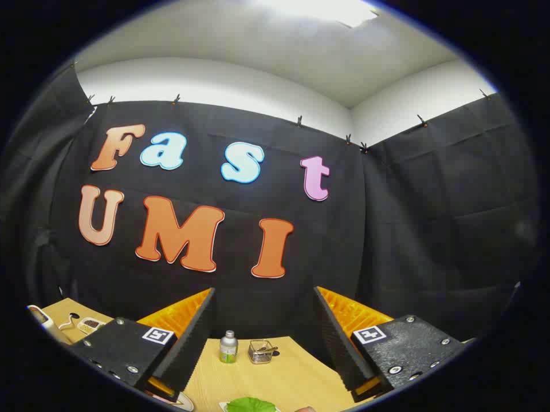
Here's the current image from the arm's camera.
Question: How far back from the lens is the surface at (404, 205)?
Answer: 84.7 centimetres.

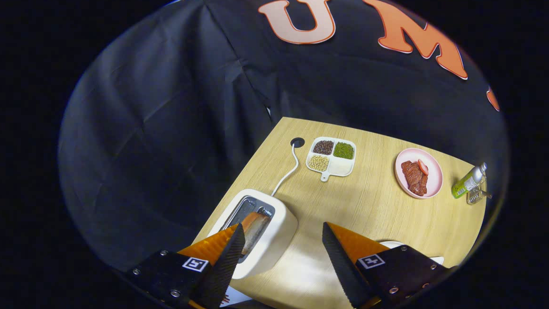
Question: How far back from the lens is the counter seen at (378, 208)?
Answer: 32.6 centimetres.

